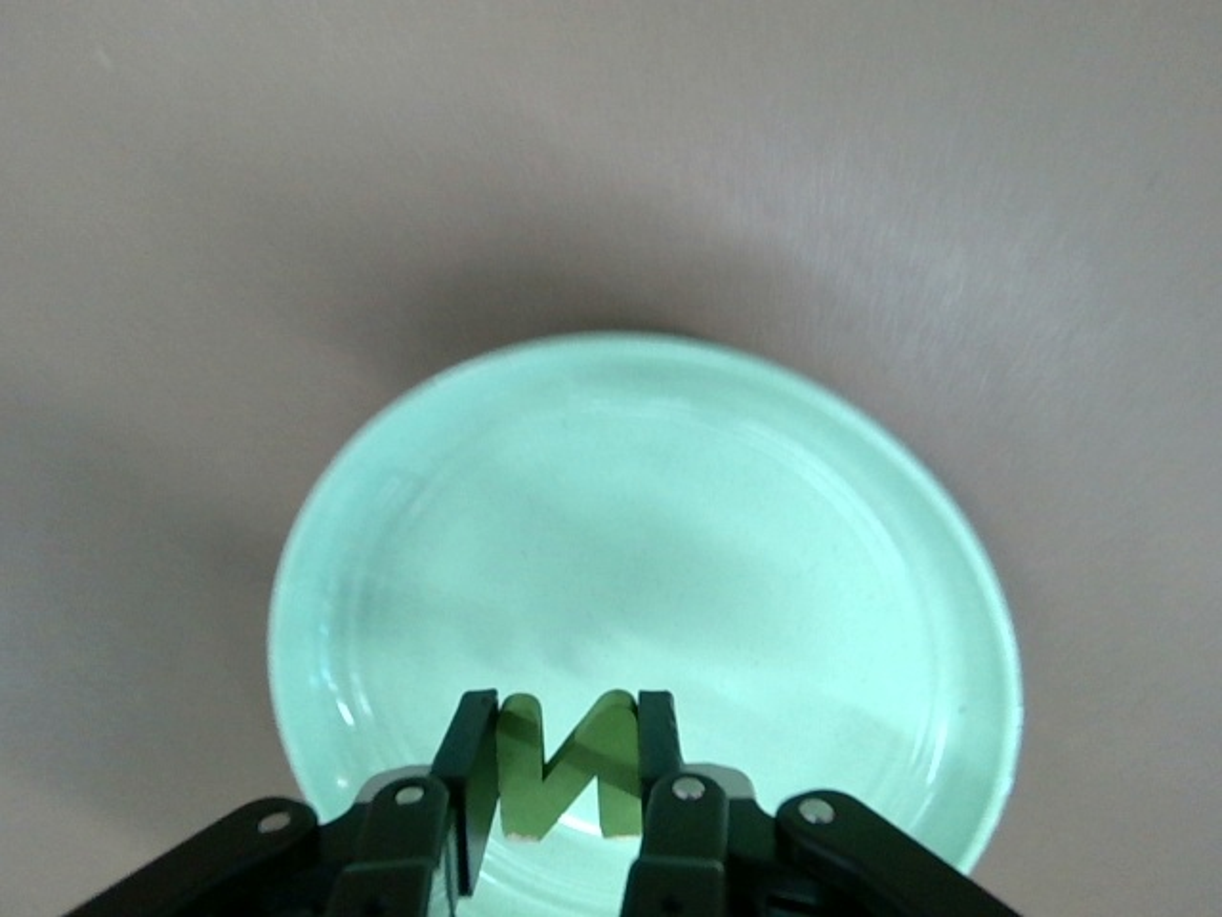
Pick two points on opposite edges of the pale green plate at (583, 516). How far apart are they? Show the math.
Real size ≈ 18.4 cm
Opposite edges: (283, 560), (1006, 617)
Apparent size = √((1006 − 283)² + (617 − 560)²) = 725 px
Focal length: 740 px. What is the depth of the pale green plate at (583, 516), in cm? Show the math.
Depth = focal length × real size / apparent size = 740 × 18.4 / 725 = 18.8 cm
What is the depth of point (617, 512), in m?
0.205
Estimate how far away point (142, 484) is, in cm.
22.8
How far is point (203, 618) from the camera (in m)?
0.236
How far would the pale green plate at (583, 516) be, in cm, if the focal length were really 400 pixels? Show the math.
Depth = focal length × real size / apparent size = 400 × 18.4 / 725 = 10.2 cm
